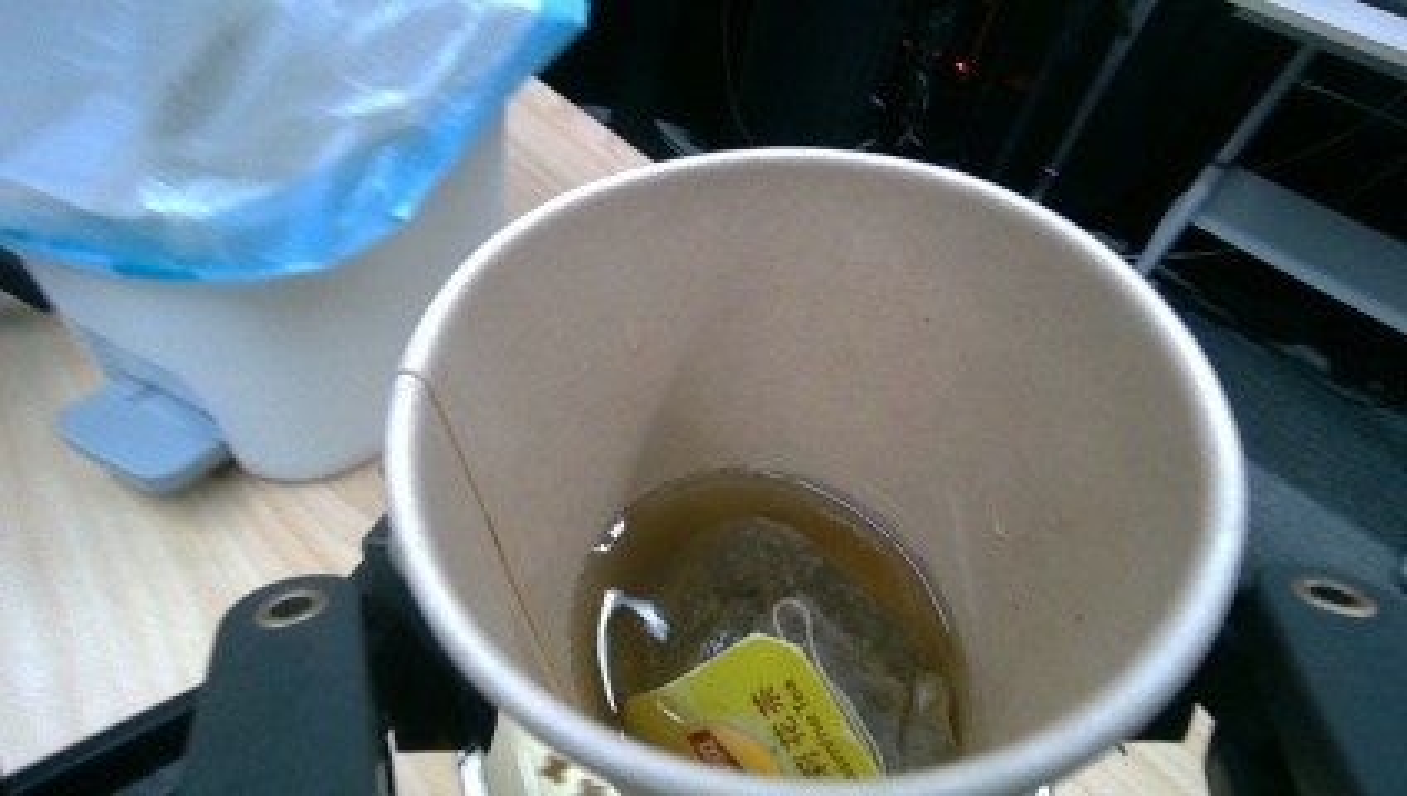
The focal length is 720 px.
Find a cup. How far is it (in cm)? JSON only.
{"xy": [798, 383], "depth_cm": 13.2}
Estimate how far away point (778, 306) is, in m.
0.12
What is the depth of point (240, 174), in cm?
22.0
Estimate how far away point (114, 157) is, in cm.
21.0
